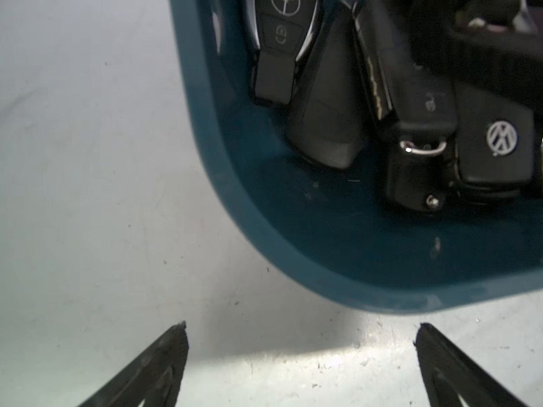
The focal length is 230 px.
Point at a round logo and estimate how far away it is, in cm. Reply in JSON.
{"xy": [501, 132], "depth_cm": 8.9}
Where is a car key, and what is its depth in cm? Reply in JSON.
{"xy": [282, 23], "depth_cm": 9.2}
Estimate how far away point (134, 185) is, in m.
0.104
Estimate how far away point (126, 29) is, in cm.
10.3
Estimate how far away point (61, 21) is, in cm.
10.0
